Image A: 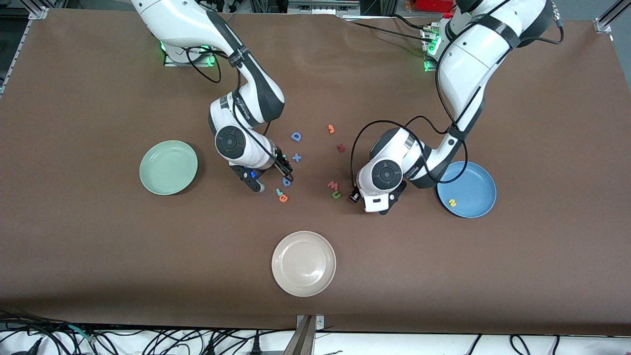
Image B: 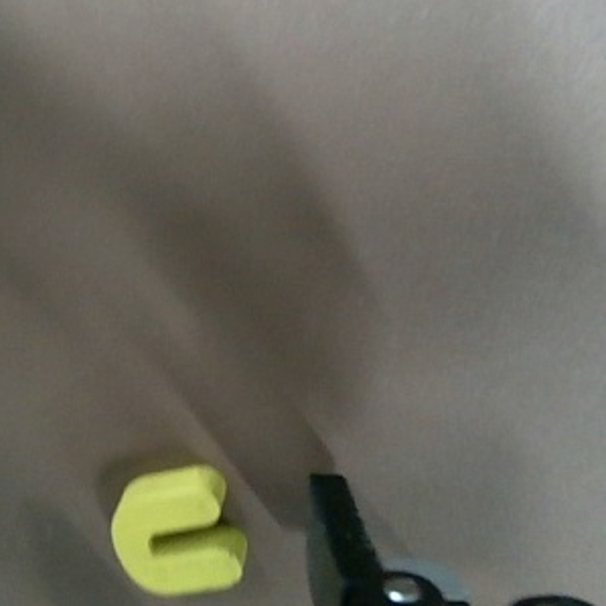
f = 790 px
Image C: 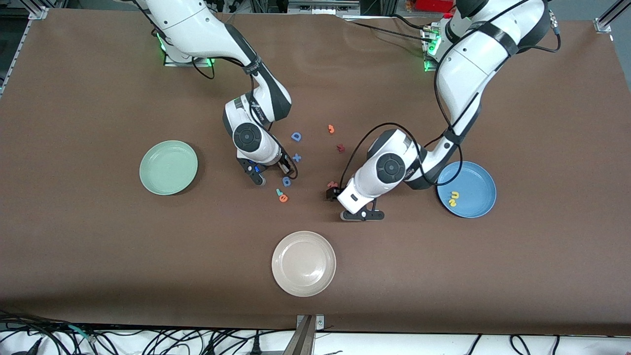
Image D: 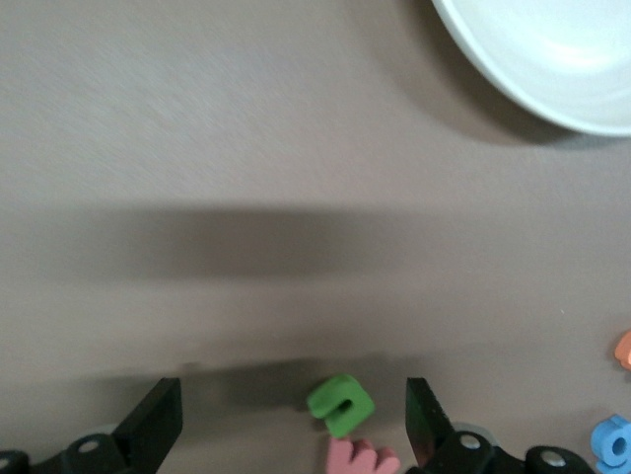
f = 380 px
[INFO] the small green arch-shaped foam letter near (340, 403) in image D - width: 1 in.
